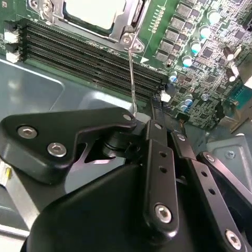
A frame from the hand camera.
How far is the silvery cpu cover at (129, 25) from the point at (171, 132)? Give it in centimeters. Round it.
about 10 centimeters
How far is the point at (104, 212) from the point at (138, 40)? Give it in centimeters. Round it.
about 16 centimeters
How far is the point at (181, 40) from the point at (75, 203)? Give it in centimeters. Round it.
about 16 centimeters
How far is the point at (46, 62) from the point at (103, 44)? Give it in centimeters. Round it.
about 6 centimeters
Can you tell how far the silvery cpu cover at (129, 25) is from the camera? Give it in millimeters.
about 173 millimeters
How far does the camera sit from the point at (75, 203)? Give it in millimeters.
about 62 millimeters
